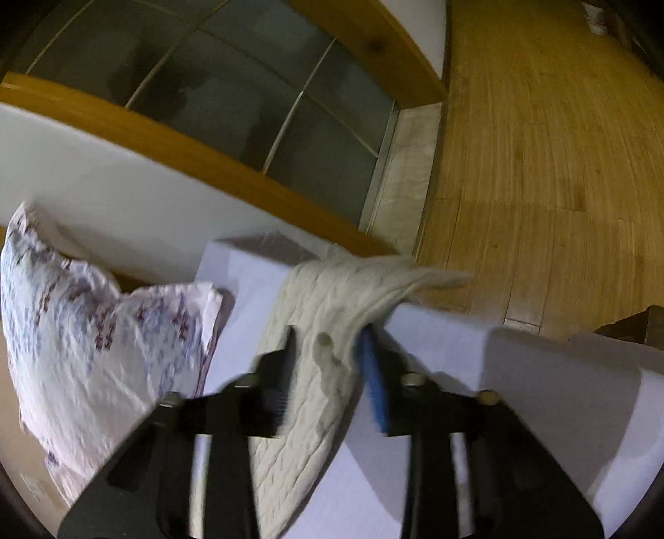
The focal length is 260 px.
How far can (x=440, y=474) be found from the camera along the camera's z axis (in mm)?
44

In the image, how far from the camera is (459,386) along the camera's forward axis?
0.09 metres
